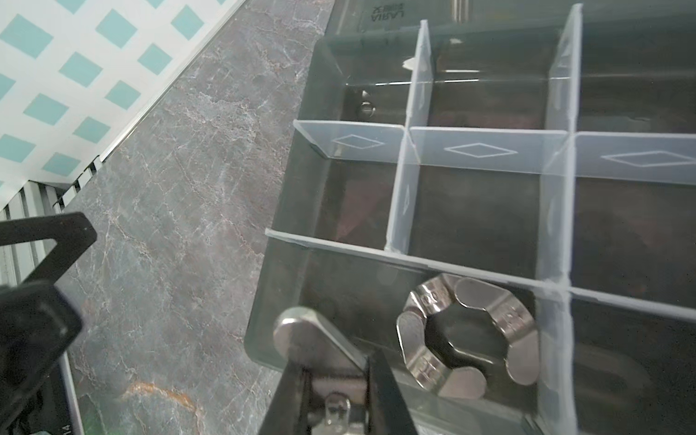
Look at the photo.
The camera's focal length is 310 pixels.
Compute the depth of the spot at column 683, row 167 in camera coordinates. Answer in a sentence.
The z-distance from the camera to the spot at column 683, row 167 is 14.4cm.
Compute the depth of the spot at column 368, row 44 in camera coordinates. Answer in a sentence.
The z-distance from the camera to the spot at column 368, row 44 is 20.2cm.
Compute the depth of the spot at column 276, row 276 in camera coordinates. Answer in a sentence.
The z-distance from the camera to the spot at column 276, row 276 is 19.4cm.
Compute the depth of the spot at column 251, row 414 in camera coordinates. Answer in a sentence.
The z-distance from the camera to the spot at column 251, row 414 is 22.2cm.
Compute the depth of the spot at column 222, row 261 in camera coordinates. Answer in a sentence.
The z-distance from the camera to the spot at column 222, row 261 is 25.6cm.
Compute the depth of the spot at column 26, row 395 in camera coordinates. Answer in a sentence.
The z-distance from the camera to the spot at column 26, row 395 is 7.3cm.
